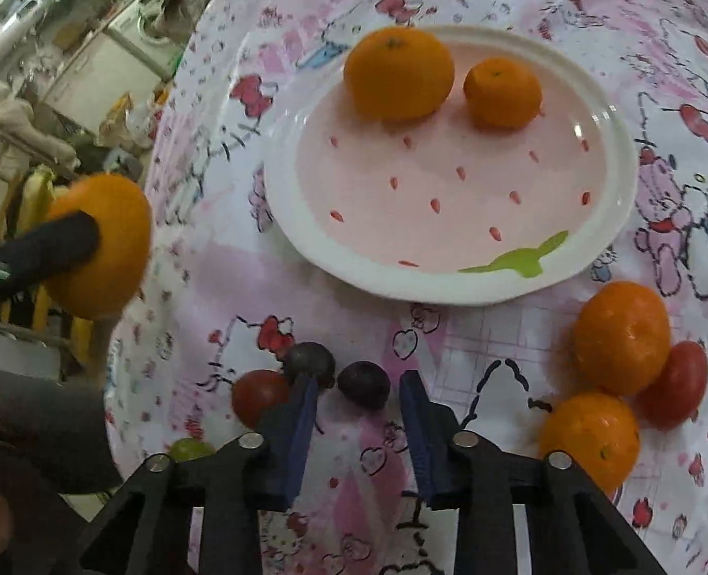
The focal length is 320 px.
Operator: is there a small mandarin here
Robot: Yep.
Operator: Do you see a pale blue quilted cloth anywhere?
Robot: Nope.
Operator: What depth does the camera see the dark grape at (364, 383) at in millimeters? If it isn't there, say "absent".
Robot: Depth: 125 millimetres.
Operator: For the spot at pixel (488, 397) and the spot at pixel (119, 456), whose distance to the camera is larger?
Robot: It's the spot at pixel (119, 456).
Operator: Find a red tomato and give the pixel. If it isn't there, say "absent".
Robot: (257, 394)
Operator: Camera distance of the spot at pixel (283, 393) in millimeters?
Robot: About 132 millimetres from the camera.
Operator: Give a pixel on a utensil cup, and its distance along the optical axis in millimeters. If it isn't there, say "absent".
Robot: absent
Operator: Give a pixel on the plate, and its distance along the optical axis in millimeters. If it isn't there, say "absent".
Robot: (443, 266), 132 millimetres
